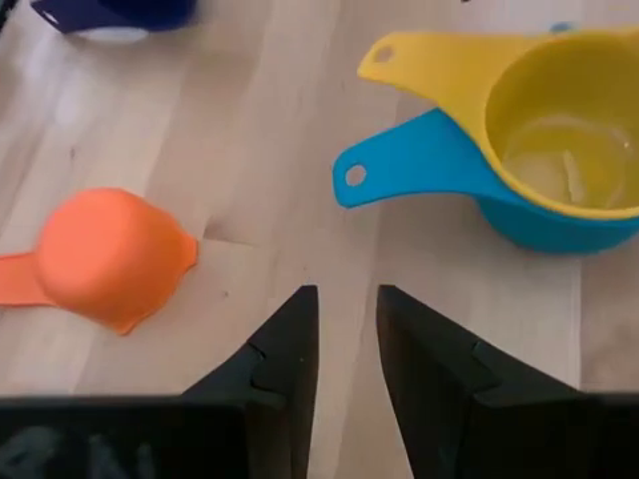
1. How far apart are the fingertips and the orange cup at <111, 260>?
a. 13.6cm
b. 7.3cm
a.
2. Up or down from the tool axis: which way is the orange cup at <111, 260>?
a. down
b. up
a.
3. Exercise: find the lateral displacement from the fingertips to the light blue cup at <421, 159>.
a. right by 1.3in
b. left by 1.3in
a.
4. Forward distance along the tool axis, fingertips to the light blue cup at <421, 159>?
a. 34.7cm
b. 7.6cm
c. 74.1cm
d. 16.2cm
b.
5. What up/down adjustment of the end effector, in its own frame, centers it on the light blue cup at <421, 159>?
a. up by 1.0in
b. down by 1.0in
a.
